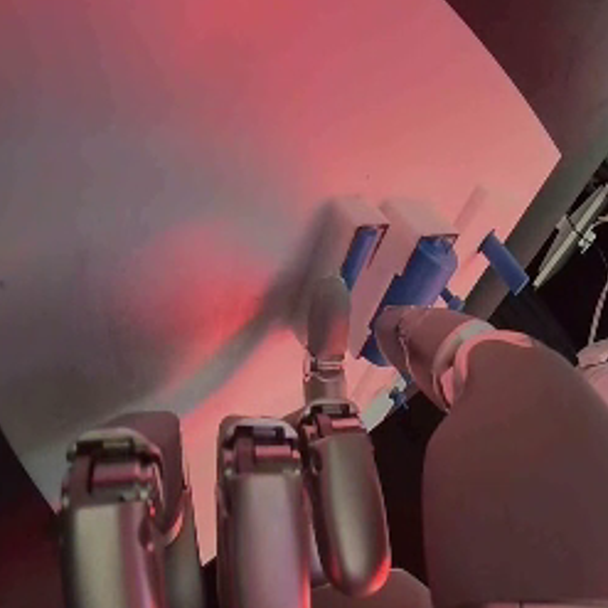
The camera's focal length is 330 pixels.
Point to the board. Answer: (121,163)
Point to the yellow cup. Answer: There isn't a yellow cup in this view.
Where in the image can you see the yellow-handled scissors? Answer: I can't spot any yellow-handled scissors.
